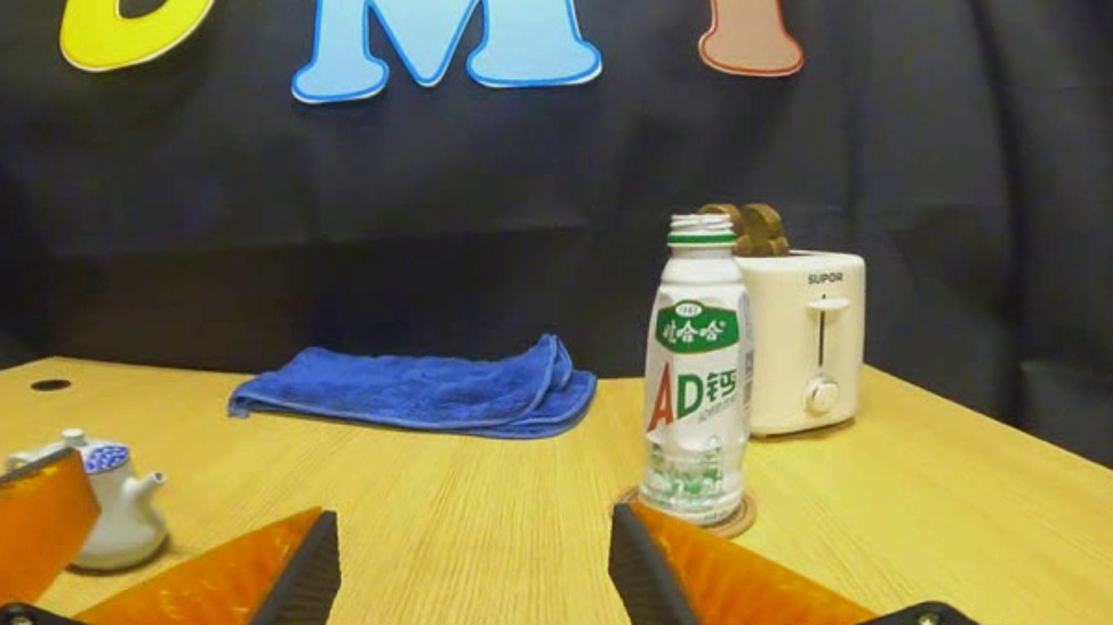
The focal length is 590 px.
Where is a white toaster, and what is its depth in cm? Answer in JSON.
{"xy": [809, 338], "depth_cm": 40.4}
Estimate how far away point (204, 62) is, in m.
0.634
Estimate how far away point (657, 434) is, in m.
0.310
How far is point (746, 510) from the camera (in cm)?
30.7
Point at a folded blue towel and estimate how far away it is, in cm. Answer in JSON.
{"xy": [416, 394], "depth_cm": 53.3}
